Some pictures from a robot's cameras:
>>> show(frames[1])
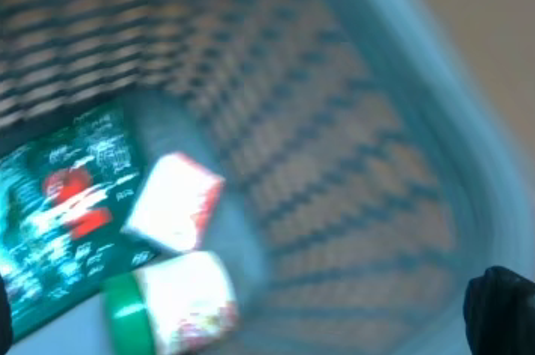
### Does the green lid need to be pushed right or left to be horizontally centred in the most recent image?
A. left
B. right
B

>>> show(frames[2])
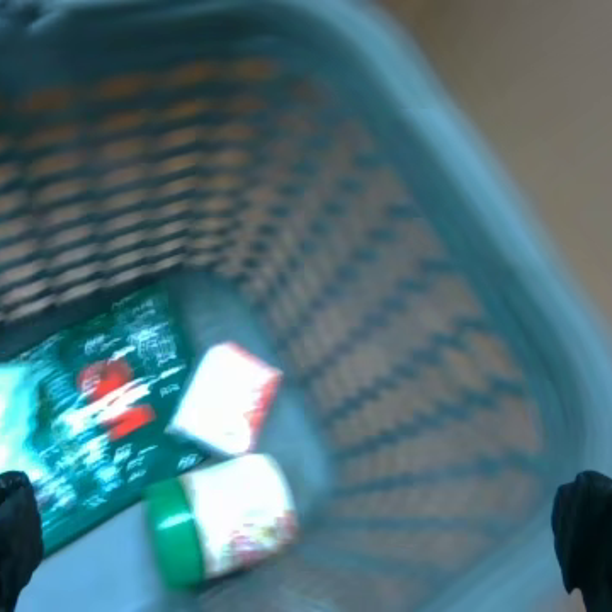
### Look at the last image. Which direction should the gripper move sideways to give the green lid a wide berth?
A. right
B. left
A

